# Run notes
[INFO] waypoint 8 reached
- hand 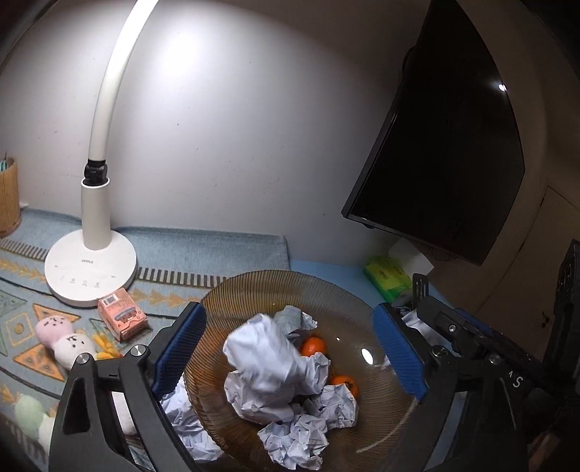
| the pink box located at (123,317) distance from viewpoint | 189 mm. |
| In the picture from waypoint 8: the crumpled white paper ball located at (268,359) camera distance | 153 mm. |
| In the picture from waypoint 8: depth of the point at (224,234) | 394 mm. |
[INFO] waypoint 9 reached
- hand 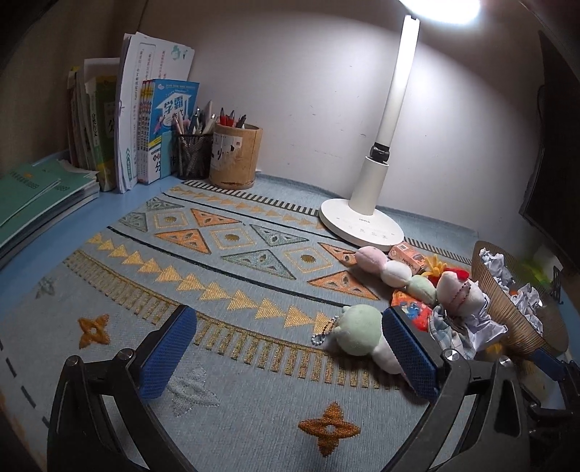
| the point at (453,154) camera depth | 356 mm. |
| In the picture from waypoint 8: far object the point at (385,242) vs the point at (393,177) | The point at (385,242). |
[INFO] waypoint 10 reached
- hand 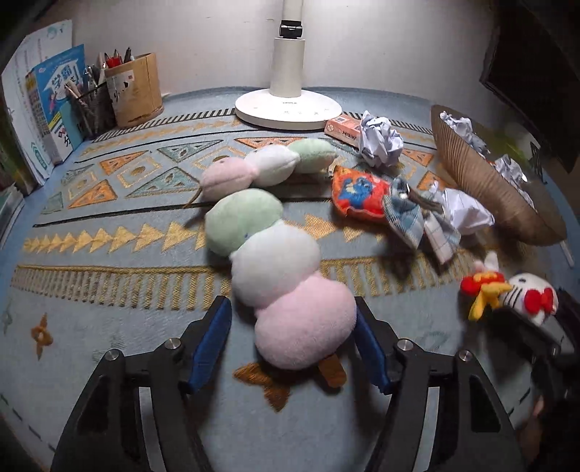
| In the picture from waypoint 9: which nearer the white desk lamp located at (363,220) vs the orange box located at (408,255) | The orange box. |
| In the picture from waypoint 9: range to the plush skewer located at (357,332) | 159 mm. |
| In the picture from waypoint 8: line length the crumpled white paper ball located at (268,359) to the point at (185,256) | 258 mm. |
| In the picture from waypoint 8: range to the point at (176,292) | 282 mm. |
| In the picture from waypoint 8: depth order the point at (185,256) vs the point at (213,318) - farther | The point at (185,256). |
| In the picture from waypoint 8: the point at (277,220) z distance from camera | 420 mm. |
